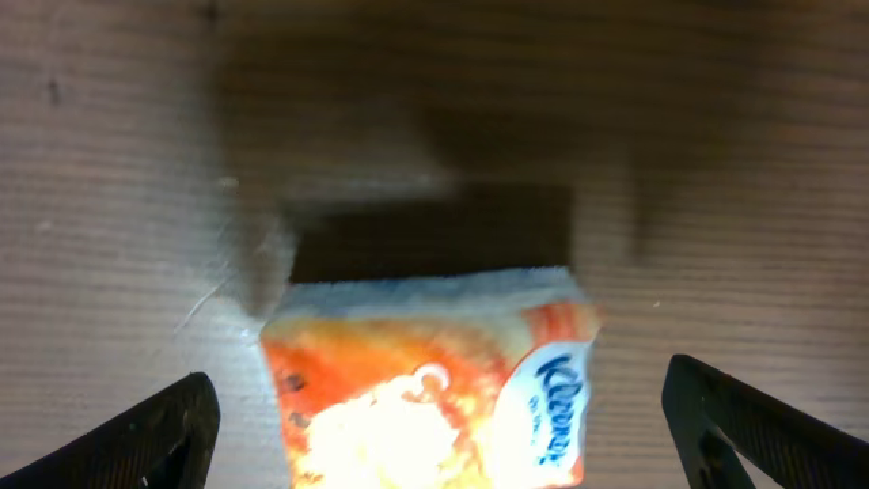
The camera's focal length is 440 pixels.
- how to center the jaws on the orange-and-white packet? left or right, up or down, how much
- 0 mm to the right, 8 mm up
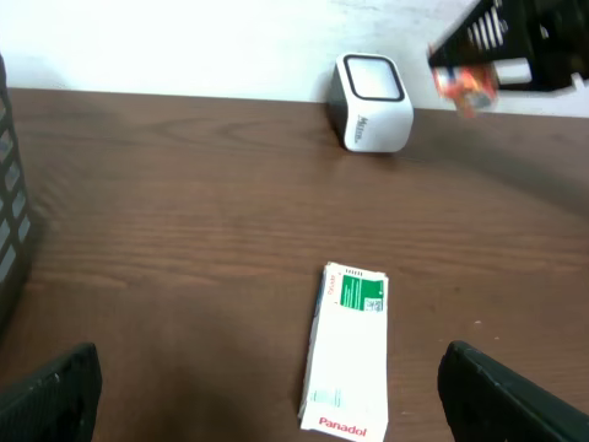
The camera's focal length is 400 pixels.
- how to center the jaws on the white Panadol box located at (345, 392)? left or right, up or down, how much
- 49 mm to the right, 138 mm down
